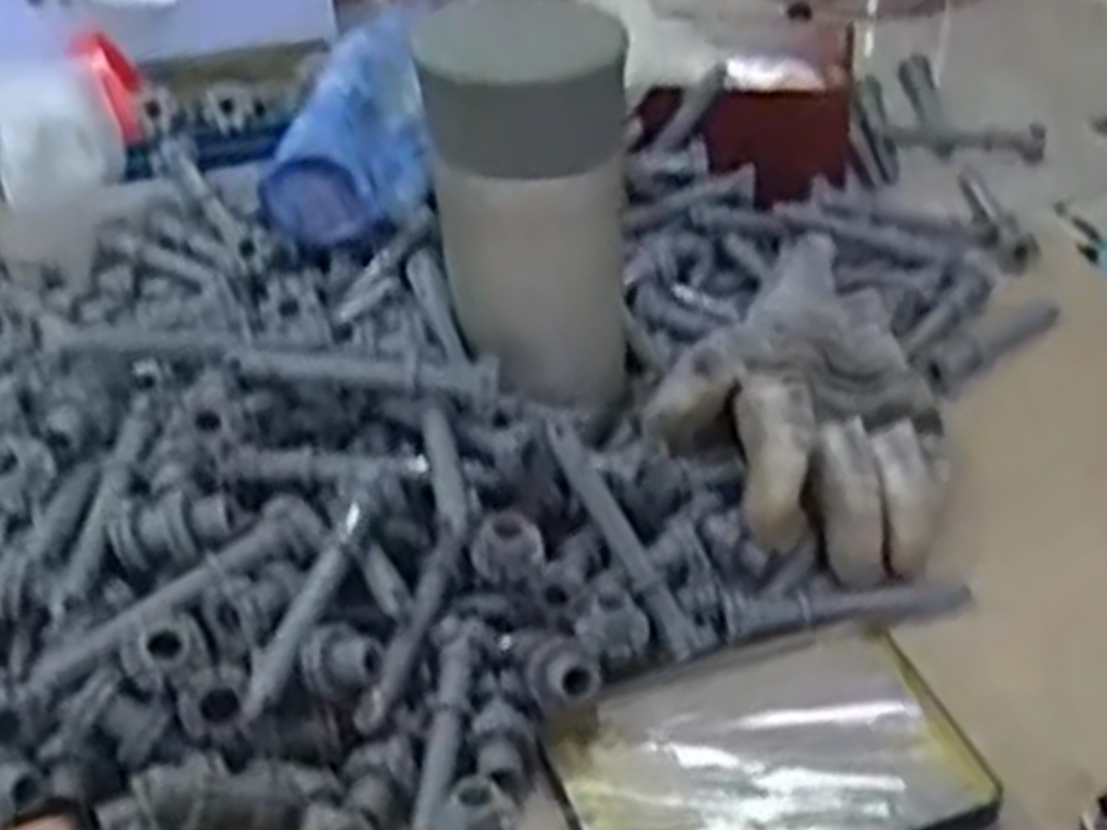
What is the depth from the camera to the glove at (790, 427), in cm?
60.7
